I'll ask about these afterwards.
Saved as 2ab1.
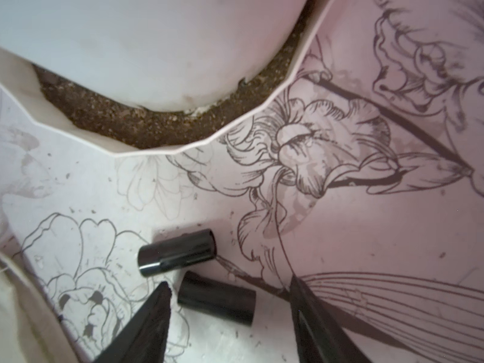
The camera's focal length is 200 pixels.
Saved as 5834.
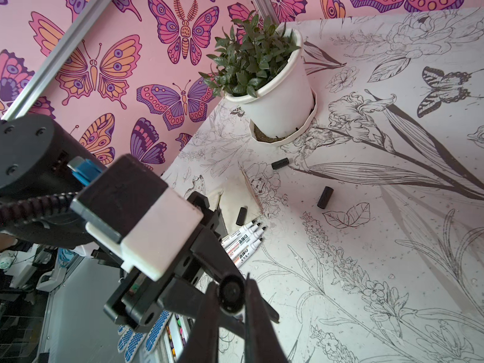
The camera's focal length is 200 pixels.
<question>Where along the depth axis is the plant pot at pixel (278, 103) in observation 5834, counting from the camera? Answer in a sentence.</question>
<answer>The plant pot at pixel (278, 103) in observation 5834 lies at roughly 0.377 meters from the camera.</answer>
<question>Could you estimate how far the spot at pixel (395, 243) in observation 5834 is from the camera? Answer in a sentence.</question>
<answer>The z-distance from the camera to the spot at pixel (395, 243) in observation 5834 is 0.281 meters.</answer>
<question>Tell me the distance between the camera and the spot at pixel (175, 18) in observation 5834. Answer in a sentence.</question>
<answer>The z-distance from the camera to the spot at pixel (175, 18) in observation 5834 is 0.583 meters.</answer>
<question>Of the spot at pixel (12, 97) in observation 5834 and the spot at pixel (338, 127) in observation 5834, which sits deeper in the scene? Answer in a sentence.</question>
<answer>Measured from the camera, the farther of the spot at pixel (12, 97) in observation 5834 and the spot at pixel (338, 127) in observation 5834 is the spot at pixel (12, 97) in observation 5834.</answer>
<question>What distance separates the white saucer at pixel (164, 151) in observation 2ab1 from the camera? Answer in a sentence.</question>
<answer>Along the camera's viewing axis, the white saucer at pixel (164, 151) in observation 2ab1 is 0.089 meters out.</answer>
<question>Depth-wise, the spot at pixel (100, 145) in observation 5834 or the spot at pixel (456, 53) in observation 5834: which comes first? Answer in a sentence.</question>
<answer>Looking at the spot at pixel (100, 145) in observation 5834 and the spot at pixel (456, 53) in observation 5834, the camera sits closer to the spot at pixel (456, 53) in observation 5834.</answer>
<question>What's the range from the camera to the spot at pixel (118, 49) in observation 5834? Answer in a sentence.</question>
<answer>The spot at pixel (118, 49) in observation 5834 sits 0.545 meters from the camera.</answer>
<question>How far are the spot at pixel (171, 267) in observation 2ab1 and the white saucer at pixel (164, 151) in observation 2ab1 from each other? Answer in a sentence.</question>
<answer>Measured point to point, the spot at pixel (171, 267) in observation 2ab1 and the white saucer at pixel (164, 151) in observation 2ab1 are 0.049 meters apart.</answer>
